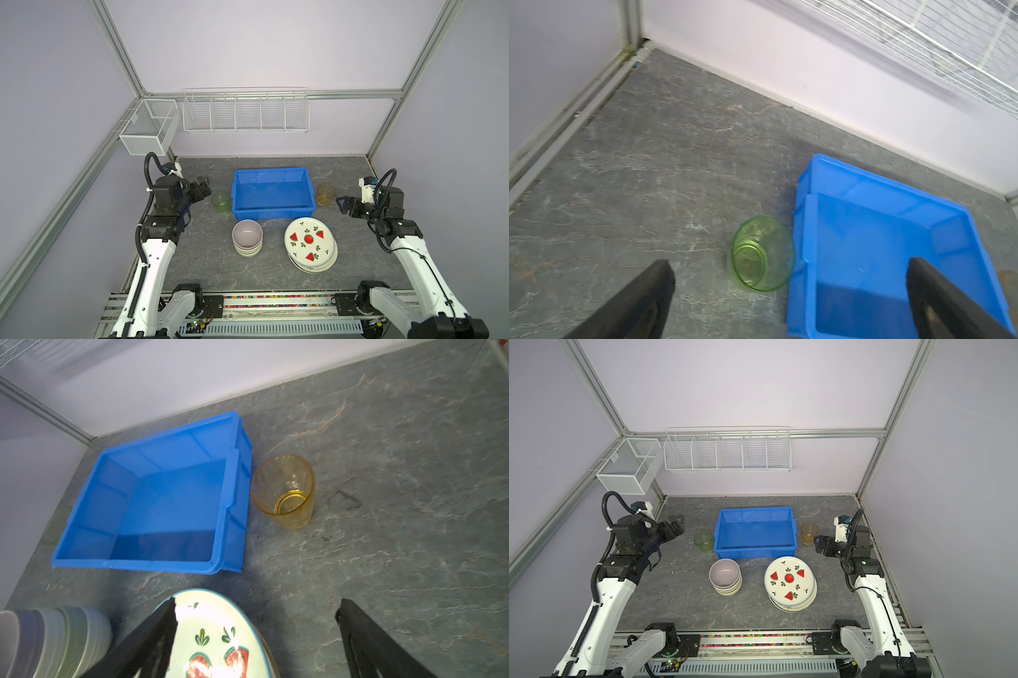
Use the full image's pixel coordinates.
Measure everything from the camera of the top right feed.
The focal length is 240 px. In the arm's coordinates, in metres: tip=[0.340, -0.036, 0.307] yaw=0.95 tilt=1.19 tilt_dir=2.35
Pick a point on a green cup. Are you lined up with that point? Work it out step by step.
Green cup: at (762, 253)
Where the gripper would land, going straight down: (691, 325)
Gap right in the image ~ 0.088 m
Gap up in the image ~ 0.087 m
Image right, in the arm's axes = (cos(yaw), sin(yaw)) = (cos(0.95), sin(0.95)) = (0.582, 0.813)
Image up, in the arm's axes = (-sin(yaw), cos(yaw)) = (-0.813, 0.582)
Move = gap right * image right + gap up * image up = 0.088 * (0.582, 0.813) + 0.087 * (-0.813, 0.582) = (-0.020, 0.122) m
Goal = tip + move = (0.340, -0.036) + (-0.020, 0.122) = (0.320, 0.086) m
Distance to move = sqrt((-0.020)**2 + 0.122**2) = 0.124 m
Lined up (within 0.02 m)? 0.124 >= 0.02, so no
